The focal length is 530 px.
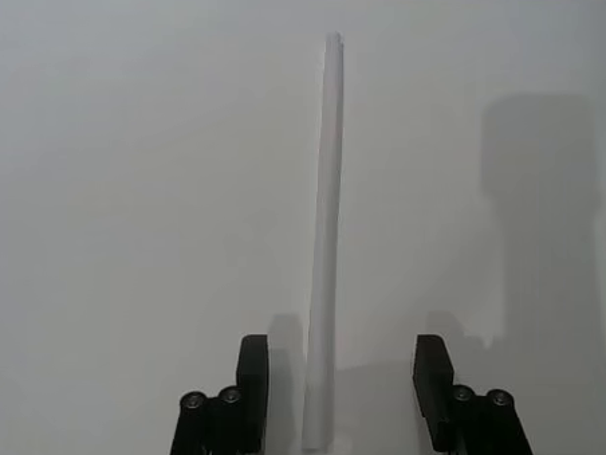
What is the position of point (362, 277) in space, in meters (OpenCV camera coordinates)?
(0.023, 0.019, 0.200)

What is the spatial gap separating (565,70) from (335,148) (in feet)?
0.458

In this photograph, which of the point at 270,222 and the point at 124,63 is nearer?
the point at 270,222

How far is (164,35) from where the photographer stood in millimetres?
286

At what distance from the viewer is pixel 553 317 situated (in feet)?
0.629

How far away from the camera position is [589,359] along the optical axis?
0.182 meters

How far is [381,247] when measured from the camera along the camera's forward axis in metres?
0.208

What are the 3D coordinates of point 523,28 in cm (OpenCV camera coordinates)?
(12.5, -11.3, 29.8)

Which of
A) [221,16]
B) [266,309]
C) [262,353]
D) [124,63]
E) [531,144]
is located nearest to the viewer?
[262,353]

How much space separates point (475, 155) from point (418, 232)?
0.178 feet

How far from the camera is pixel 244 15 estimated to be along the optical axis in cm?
29.7

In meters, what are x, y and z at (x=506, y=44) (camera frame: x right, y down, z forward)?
(0.111, -0.100, 0.287)

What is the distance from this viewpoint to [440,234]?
21.3cm

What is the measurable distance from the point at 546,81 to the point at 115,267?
0.229m

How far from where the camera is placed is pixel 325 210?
217 millimetres

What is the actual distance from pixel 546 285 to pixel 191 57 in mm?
201

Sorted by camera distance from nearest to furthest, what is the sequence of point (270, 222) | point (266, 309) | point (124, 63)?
point (266, 309)
point (270, 222)
point (124, 63)

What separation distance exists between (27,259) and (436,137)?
0.181 metres

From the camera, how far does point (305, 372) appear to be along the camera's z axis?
0.179 meters

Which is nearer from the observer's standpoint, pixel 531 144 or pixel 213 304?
pixel 213 304

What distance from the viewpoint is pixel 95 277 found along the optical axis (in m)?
0.200

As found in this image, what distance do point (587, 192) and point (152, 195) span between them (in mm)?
189
